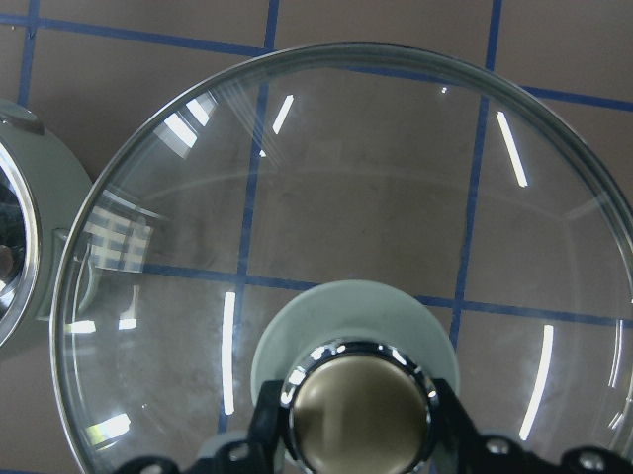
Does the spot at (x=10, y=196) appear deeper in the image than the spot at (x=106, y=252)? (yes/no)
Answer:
yes
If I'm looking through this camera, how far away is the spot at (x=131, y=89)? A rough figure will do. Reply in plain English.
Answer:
Estimated at 0.47 m.
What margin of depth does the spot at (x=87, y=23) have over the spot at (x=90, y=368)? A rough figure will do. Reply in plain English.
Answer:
Close to 0.26 m.
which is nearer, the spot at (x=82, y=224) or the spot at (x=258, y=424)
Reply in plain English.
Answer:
It looks like the spot at (x=258, y=424) is nearer.
